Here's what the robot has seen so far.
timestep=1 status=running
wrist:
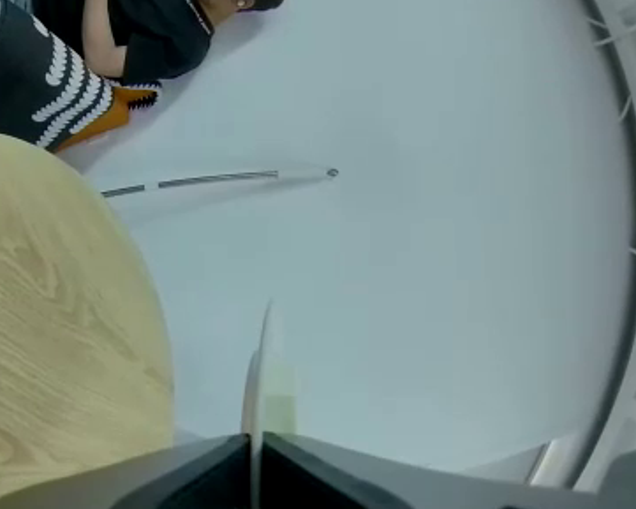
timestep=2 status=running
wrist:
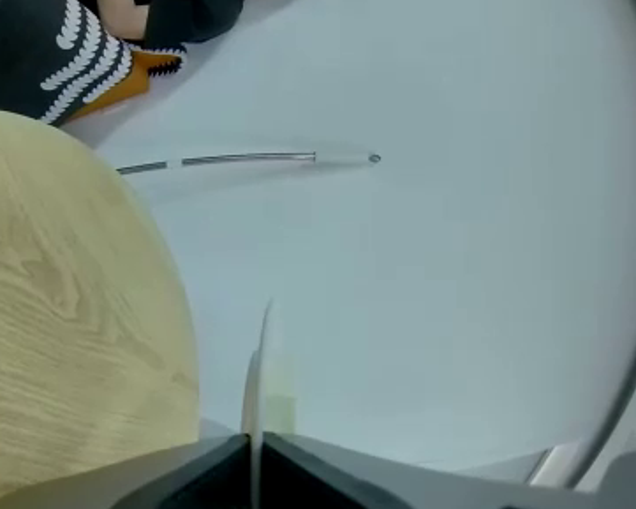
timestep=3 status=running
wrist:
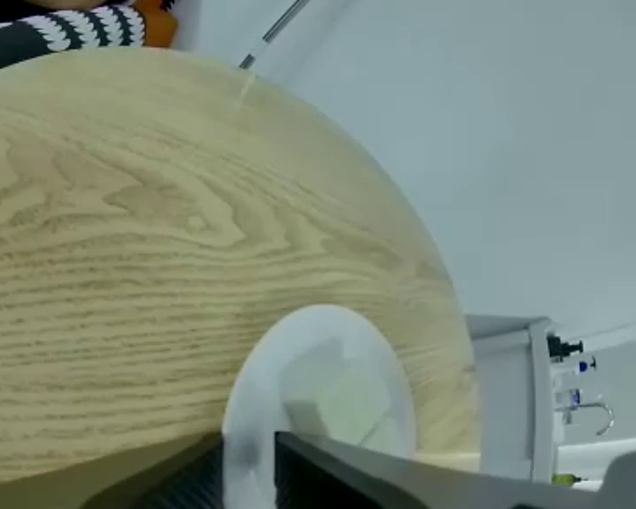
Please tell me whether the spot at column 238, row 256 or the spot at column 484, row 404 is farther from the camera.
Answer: spot at column 484, row 404
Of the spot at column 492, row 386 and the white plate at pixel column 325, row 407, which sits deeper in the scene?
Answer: spot at column 492, row 386
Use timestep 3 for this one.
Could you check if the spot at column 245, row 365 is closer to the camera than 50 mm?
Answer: No
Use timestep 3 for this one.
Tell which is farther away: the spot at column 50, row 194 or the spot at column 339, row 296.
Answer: spot at column 339, row 296
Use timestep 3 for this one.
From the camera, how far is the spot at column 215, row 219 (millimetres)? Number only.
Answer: 135
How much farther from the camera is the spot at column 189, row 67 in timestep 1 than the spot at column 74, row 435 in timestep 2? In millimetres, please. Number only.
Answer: 543
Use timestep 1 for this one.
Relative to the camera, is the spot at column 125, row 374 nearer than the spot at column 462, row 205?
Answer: Yes
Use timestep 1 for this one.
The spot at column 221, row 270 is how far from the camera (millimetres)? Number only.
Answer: 760
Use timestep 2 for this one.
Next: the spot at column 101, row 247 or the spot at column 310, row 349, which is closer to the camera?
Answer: spot at column 101, row 247
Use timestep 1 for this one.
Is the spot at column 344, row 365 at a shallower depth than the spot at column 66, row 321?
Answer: No
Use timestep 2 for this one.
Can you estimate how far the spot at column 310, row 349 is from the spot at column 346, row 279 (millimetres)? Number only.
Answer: 246
